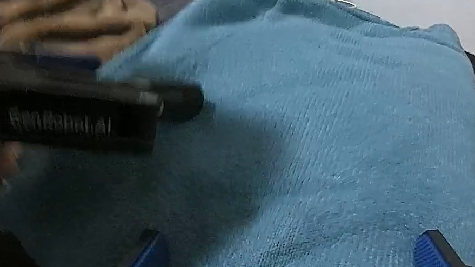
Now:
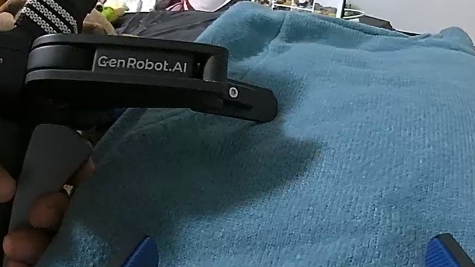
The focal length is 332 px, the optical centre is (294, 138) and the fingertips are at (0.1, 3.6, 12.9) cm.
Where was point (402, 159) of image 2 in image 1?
[385, 127]
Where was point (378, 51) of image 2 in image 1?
[368, 36]
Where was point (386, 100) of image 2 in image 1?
[373, 75]
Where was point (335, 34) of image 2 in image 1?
[329, 15]
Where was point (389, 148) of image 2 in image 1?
[373, 117]
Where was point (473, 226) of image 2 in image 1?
[449, 196]
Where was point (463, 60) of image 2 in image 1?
[449, 54]
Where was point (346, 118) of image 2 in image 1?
[334, 84]
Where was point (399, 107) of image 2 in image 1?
[386, 83]
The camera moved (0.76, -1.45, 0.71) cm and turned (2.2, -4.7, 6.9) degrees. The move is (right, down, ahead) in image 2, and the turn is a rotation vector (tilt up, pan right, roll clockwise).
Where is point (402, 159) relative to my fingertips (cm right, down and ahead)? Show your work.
Match in image 1: (385, 127)
Lens distortion: small
With the camera's turn undone = (385, 127) rotated by (-2.2, 4.7, -6.9) degrees = (414, 127)
Shift in y = 127 - 159 = -32 px
Pixels from centre = 127 - 138 = -11 px
Depth = (focal length * move down - pixels from centre * move ahead) / shift = (332 * (-1.45) - (-11) * 0.71) / (-32) = (-481.4 - (-7.81)) / (-32) = -473.59 / (-32) = 14.8 cm
Right of the camera: about 5.0 cm
Down from the camera: about 0.9 cm
From the fingertips = (right, down, depth) - fingertips = (5.0, 0.9, 14.8) - (0.1, 3.6, 12.9) = (4.9, -2.7, 1.9) cm
Between the fingers? no
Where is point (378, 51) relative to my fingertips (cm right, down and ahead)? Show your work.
Match in image 1: (368, 36)
Lens distortion: too large to triangulate
Depth by eye: about 24.1 cm
Right of the camera: about 6.4 cm
Down from the camera: about -6.6 cm
From the fingertips = (right, down, depth) - fingertips = (6.4, -6.6, 24.1) - (0.1, 3.6, 12.9) = (6.3, -10.2, 11.2) cm
Between the fingers? no
